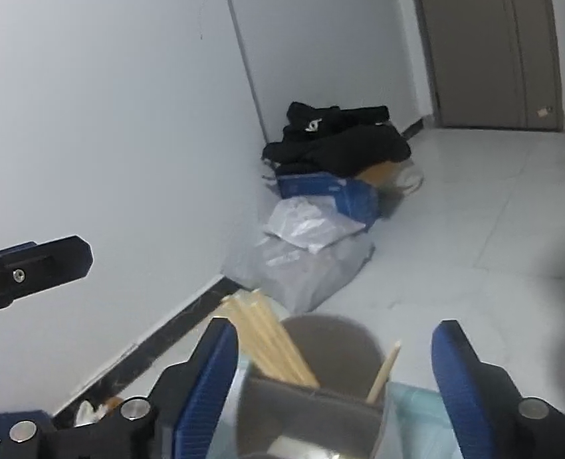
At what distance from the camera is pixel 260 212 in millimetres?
1529

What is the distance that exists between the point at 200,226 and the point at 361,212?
58.2cm

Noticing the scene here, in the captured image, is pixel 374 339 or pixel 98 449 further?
pixel 374 339

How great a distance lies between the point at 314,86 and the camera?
5.541 feet

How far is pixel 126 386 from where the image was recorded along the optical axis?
1132 mm

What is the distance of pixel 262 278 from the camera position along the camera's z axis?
4.264ft

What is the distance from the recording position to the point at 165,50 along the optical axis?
3.725 feet

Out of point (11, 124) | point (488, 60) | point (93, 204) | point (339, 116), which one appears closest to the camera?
point (11, 124)

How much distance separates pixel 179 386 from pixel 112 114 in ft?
3.665

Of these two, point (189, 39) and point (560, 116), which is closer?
point (189, 39)

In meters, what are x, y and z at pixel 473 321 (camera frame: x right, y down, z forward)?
(0.504, 0.252, 0.991)

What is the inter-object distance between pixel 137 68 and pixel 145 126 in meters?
0.174

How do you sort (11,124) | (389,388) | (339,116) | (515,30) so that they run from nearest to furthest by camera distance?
(389,388) → (11,124) → (339,116) → (515,30)

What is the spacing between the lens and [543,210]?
4.365ft

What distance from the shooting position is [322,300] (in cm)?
124.3

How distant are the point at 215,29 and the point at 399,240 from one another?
99.4 cm

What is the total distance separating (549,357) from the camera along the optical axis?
2.589 feet

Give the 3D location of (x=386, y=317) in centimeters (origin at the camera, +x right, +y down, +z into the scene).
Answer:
(29.0, 25.2, 111.5)

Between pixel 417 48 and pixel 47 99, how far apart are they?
216.0 cm

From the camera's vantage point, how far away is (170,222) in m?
1.243

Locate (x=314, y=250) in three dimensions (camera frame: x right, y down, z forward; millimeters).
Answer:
(101, 67, 1294)

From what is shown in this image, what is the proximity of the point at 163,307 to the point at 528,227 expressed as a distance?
127.8 centimetres

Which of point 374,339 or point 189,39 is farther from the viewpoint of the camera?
point 189,39
